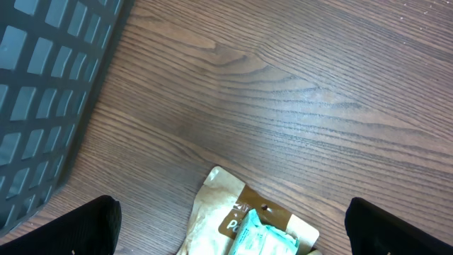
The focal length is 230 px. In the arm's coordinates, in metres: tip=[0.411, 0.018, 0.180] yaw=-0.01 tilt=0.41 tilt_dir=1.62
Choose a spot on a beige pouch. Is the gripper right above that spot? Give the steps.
Beige pouch: pixel (227, 198)
Where the gripper would land: (230, 148)
Error right in the picture: about -0.003 m
Error up in the picture: about -0.056 m
Picture right, in the arm's axes = (cos(yaw), sin(yaw)) = (cos(-0.01), sin(-0.01)) = (1.000, -0.010)
Picture up, in the arm's axes = (-sin(yaw), cos(yaw)) = (0.010, 1.000)
Move = error right * picture right + error up * picture up = -0.003 * (1.000, -0.010) + (-0.056) * (0.010, 1.000) = (-0.004, -0.056) m
Goal = tip + move = (0.411, 0.018) + (-0.004, -0.056) = (0.407, -0.038) m
Distance to move = sqrt((-0.004)^2 + (-0.056)^2) = 0.056 m
Lined up (within 0.02 m)? 0.056 >= 0.02, so no
